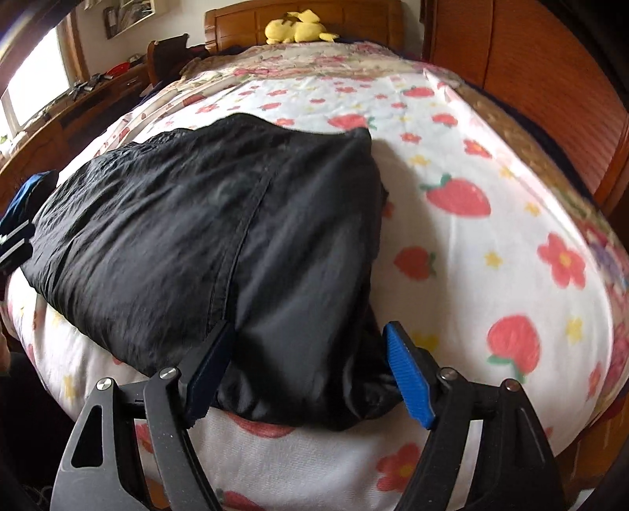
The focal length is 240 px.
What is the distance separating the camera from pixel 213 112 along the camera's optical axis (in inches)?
17.30

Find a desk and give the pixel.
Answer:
[79,102]

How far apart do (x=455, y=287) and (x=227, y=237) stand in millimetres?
164

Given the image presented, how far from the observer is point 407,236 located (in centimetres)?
19.1

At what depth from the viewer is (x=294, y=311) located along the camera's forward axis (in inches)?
4.87

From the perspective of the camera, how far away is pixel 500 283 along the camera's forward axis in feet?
0.472

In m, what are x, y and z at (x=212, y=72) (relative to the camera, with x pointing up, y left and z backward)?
(0.937, 0.468, -0.838)

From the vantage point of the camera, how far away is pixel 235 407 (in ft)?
0.348

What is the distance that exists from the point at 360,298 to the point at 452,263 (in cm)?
9.6

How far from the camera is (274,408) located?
0.340ft

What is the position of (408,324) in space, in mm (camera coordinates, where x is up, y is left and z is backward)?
(-39, -65, -146)

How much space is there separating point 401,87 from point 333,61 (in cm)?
61.7

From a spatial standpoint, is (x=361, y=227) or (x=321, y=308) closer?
(x=321, y=308)

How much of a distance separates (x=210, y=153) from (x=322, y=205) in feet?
0.468

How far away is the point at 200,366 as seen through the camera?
0.247 feet

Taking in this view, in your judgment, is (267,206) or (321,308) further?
(267,206)

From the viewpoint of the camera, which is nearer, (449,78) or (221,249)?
(221,249)

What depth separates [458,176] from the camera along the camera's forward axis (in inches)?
9.03
